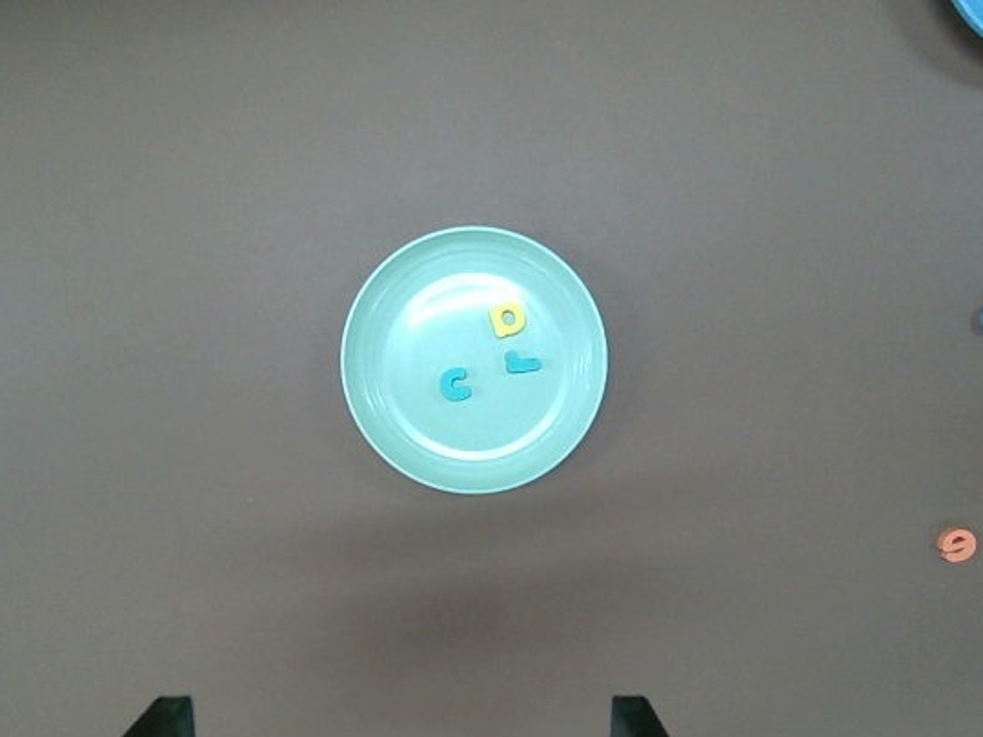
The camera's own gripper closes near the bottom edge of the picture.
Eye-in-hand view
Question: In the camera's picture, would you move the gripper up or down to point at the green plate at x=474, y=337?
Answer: Up

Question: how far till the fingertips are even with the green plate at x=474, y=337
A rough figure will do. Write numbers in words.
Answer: Three hundred eighty-seven millimetres

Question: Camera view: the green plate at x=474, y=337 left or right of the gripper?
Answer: Right

